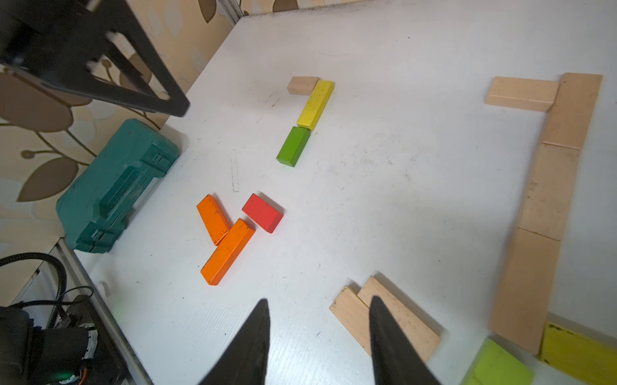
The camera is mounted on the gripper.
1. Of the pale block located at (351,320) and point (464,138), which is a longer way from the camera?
point (464,138)
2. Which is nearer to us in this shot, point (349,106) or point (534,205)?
point (534,205)
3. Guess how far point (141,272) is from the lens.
37.0cm
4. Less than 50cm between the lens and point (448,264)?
yes
